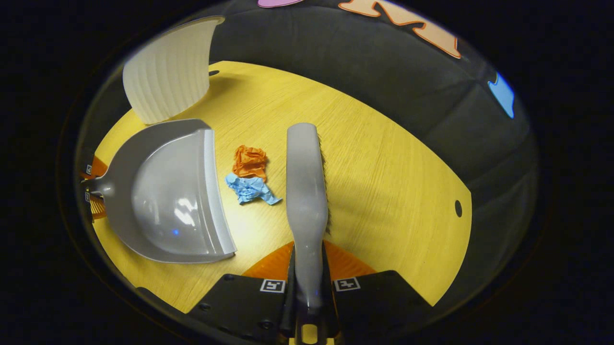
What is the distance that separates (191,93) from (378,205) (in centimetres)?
42.0

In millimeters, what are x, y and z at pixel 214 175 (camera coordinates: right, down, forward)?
(-127, -2, 182)

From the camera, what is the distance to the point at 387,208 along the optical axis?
213mm

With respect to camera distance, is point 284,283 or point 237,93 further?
point 237,93

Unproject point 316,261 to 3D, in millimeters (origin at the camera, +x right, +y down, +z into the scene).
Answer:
(6, 68, 94)

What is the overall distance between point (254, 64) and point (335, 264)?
0.617 metres

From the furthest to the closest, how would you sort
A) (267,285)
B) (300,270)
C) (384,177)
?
(384,177) > (300,270) > (267,285)

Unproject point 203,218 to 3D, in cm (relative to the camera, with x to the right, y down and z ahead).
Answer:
(-13.0, 5.9, 15.3)

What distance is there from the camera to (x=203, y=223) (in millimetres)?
151

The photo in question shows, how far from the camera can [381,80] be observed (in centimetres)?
30.0

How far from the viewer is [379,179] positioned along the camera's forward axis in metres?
0.236

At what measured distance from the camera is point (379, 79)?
0.299 metres

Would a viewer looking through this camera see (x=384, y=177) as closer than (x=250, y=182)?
No

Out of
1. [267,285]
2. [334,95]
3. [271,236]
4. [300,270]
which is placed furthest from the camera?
[334,95]

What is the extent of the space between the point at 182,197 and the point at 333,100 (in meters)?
0.370

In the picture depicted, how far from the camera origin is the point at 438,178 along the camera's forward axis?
28.9cm

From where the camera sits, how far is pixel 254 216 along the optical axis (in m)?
0.170

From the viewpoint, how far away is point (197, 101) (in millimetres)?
237

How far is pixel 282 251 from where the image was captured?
115 mm

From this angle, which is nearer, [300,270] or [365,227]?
[300,270]

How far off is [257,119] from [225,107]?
85 mm

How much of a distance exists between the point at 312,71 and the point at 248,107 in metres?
0.262

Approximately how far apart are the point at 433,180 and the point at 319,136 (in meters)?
0.295
